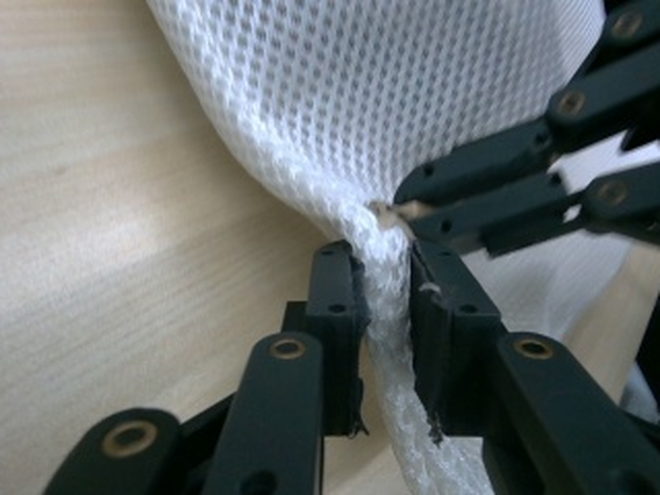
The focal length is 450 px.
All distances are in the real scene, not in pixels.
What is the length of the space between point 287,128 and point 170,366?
0.230ft

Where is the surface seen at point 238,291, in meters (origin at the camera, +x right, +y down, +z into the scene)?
(-0.027, 0.013, 0.131)

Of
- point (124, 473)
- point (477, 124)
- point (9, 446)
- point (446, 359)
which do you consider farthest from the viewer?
point (477, 124)

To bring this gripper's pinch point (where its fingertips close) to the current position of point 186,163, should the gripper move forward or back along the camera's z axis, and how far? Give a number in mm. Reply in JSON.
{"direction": "forward", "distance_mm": 26}

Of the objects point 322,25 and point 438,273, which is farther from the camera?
point 322,25

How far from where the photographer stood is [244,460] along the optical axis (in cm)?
4.5

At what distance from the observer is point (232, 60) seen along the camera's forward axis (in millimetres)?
113

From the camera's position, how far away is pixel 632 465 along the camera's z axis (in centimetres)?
4.3

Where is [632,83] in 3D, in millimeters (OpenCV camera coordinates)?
(71, -39, 102)

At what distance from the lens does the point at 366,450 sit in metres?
0.132

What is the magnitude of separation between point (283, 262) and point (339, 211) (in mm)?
55

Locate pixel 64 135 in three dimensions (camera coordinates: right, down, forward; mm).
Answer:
(-71, -30, 123)

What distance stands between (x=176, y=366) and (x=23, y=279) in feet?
0.131

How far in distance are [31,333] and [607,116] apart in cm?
14.4

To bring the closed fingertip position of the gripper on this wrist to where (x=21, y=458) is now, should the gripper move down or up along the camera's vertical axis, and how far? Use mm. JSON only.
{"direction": "down", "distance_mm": 35}

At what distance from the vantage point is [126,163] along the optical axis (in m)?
0.129

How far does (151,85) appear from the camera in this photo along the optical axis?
143mm

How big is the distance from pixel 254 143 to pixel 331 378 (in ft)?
0.180

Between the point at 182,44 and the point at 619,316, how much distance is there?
0.255 metres

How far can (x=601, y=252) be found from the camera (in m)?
0.241

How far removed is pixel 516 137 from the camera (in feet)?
0.340

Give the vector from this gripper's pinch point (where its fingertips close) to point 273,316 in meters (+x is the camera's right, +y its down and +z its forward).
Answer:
(-0.031, 0.013, 0.021)

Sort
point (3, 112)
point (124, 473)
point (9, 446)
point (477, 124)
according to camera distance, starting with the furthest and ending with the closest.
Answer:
point (477, 124)
point (3, 112)
point (9, 446)
point (124, 473)

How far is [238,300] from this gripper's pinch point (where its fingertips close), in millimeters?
44

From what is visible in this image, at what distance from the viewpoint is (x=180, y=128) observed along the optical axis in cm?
14.2

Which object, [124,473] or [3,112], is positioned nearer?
[124,473]

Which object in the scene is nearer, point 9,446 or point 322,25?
point 9,446
